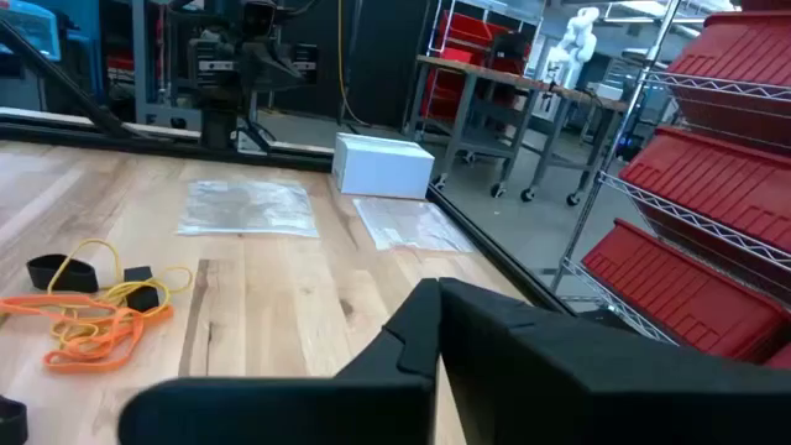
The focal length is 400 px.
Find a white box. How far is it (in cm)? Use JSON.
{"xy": [380, 166], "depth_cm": 66.9}
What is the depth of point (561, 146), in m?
4.032
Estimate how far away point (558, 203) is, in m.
3.767
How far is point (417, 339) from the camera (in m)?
0.069
